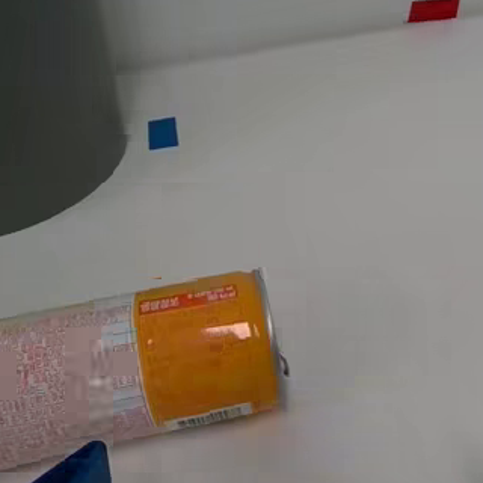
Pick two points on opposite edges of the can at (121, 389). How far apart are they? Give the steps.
Physical size ≈ 5.0 cm
Endpoints: (102, 300), (132, 439)
Size in pixels = sqrt((132 - 102)^2 + (439 - 300)^2) = 142 px
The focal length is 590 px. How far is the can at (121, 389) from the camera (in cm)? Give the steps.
Distance = focal length * physical size / size in pixels = 590 * 5.0 / 142 = 20.8 cm
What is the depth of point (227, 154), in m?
0.37
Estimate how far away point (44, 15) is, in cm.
27.4
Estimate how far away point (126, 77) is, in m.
0.45
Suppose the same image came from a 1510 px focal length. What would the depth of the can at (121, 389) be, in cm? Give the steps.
Distance = focal length * physical size / size in pixels = 1510 * 5.0 / 142 = 53.2 cm
